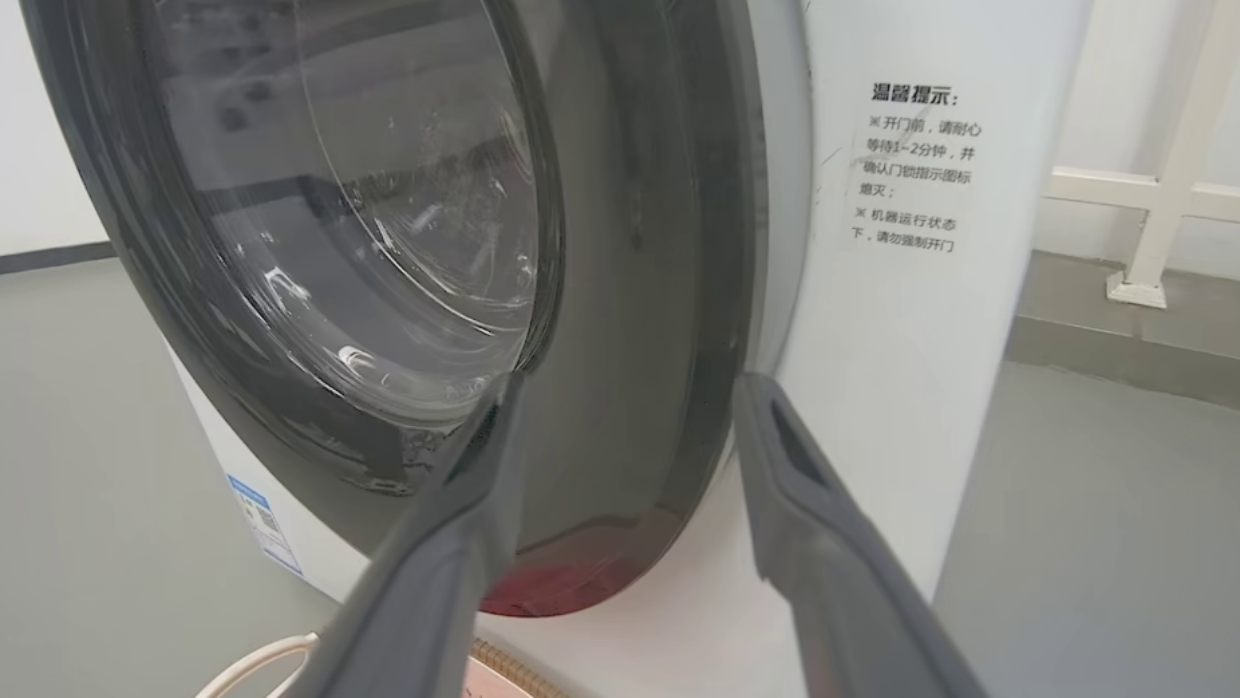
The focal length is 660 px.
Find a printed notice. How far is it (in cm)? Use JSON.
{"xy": [917, 141], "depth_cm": 17.3}
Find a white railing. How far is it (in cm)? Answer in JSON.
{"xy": [1168, 194], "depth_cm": 76.1}
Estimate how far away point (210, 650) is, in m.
0.565
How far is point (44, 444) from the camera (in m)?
0.838
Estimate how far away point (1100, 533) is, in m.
0.629
